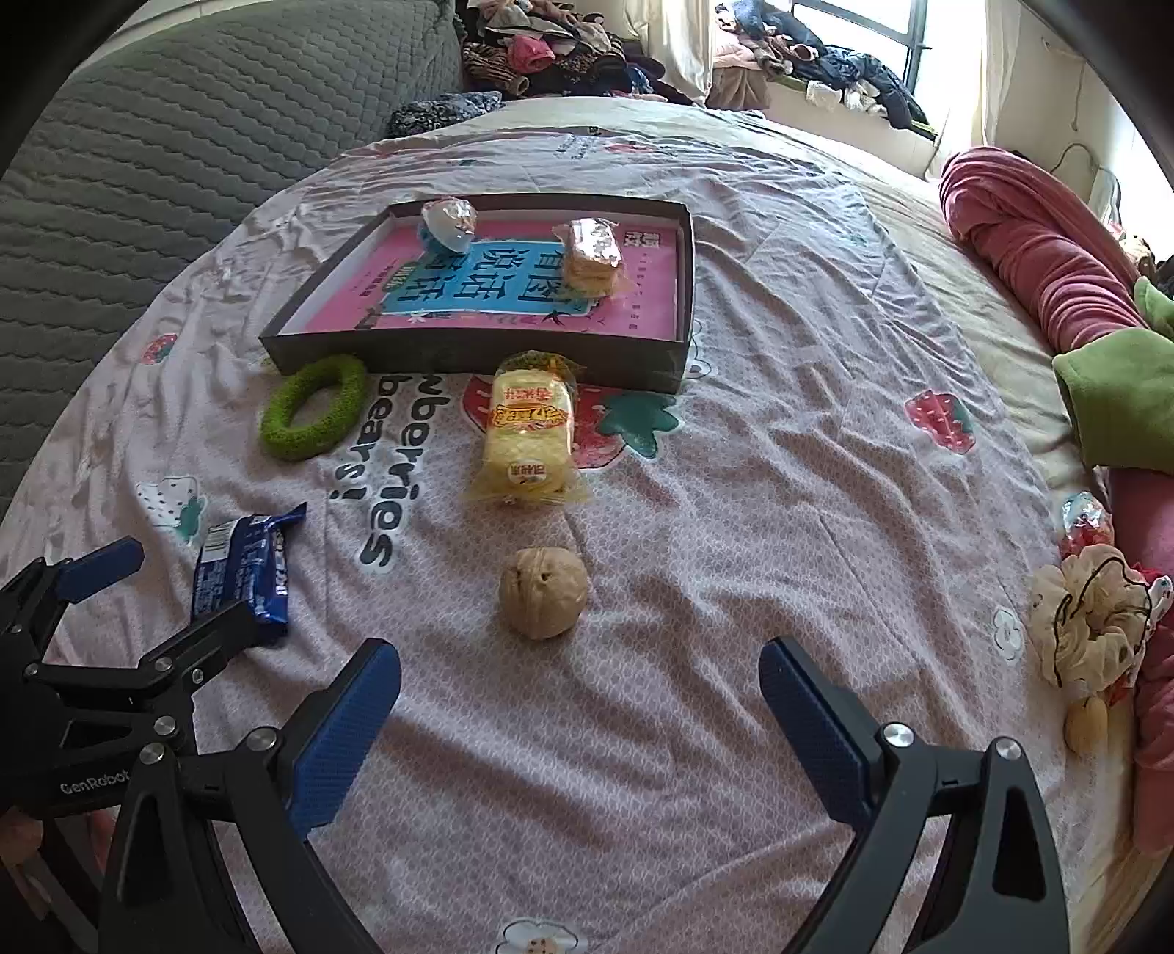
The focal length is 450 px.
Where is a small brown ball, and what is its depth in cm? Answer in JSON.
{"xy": [544, 581], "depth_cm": 15.6}
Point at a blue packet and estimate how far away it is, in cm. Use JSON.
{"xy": [242, 555], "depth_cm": 16.7}
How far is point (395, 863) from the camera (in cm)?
11.6
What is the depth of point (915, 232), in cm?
46.5
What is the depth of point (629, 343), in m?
0.231
